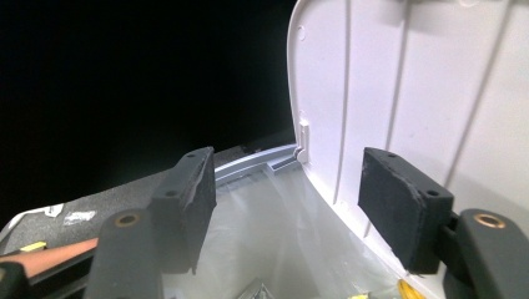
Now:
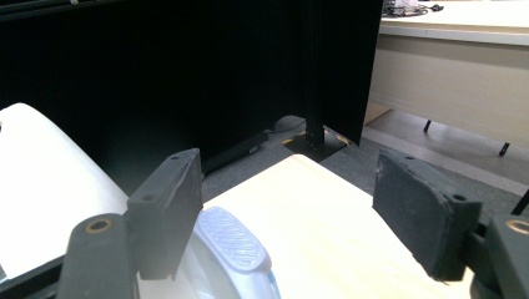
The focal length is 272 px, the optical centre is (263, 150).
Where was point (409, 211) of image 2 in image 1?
on the gripper
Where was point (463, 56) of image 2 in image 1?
out of view
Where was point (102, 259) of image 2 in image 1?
on the gripper
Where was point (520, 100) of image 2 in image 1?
out of view
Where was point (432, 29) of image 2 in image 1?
out of view
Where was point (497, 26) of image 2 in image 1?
out of view
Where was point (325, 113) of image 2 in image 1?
hidden
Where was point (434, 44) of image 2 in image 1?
out of view
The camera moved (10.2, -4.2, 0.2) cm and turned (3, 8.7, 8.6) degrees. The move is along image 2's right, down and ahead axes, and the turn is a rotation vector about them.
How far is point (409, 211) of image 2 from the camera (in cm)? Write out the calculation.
Match in image 1: it moves with the camera, so can't triangulate
Depth ≈ 8.0 cm
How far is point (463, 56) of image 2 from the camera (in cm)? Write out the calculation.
Match in image 1: out of view, so can't triangulate
Depth ≈ 121.0 cm
